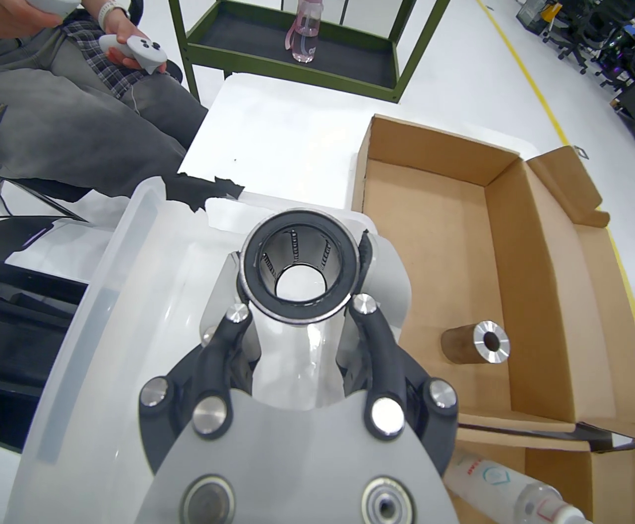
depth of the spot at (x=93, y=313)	153 millimetres
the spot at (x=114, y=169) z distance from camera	395 millimetres
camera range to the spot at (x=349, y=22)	1375 millimetres
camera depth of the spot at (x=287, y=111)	380 millimetres
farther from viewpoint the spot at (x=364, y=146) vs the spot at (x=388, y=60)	the spot at (x=388, y=60)
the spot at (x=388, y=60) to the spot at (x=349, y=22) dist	939 millimetres
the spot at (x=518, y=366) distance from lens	247 millimetres
